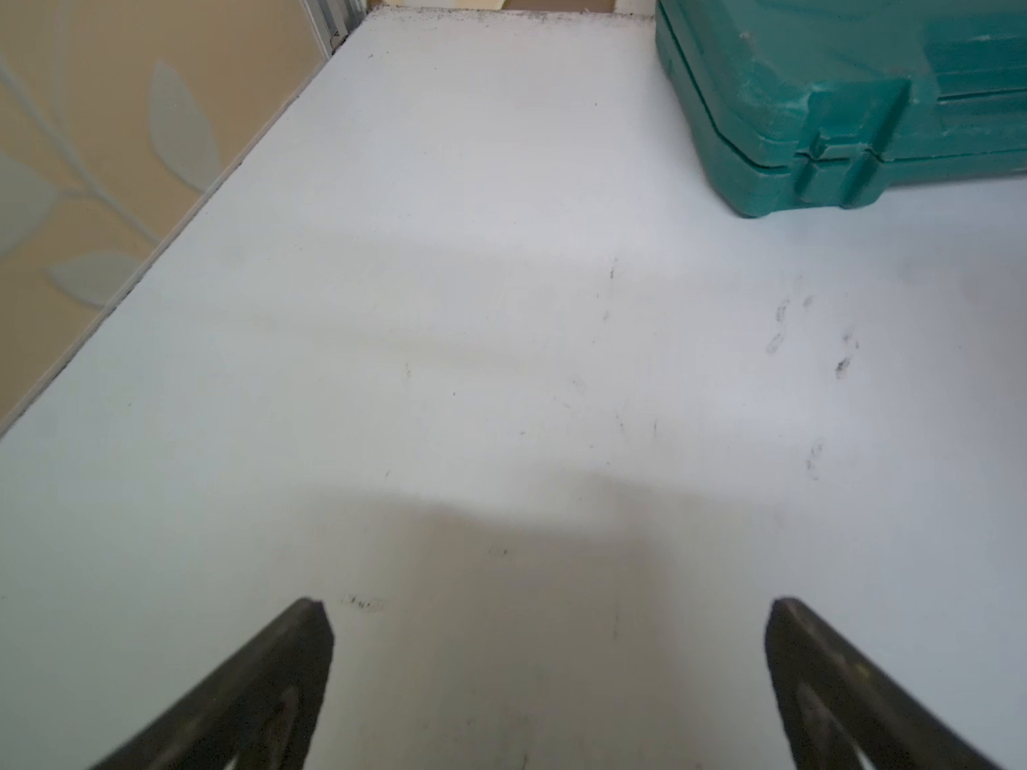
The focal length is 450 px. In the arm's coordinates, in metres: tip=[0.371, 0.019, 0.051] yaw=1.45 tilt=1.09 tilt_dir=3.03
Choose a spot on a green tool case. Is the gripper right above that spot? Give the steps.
Green tool case: pixel (854, 83)
Going straight down, the gripper lands at: (553, 645)
Gap right in the image ≈ 0.115 m
Gap up in the image ≈ 0.162 m
Image right, in the arm's axes = (cos(yaw), sin(yaw)) = (cos(1.45), sin(1.45)) = (0.121, 0.993)
Image up, in the arm's axes = (-sin(yaw), cos(yaw)) = (-0.993, 0.121)
Move = gap right × image right + gap up × image up = 0.115 × (0.121, 0.993) + 0.162 × (-0.993, 0.121) = (-0.147, 0.134) m
Target = tip + move = (0.371, 0.019) + (-0.147, 0.134) = (0.224, 0.153) m
Length of the move = √((-0.147)² + 0.134²) = 0.199 m
Lined up (within 0.02 m)? 0.199 ≥ 0.02, so no
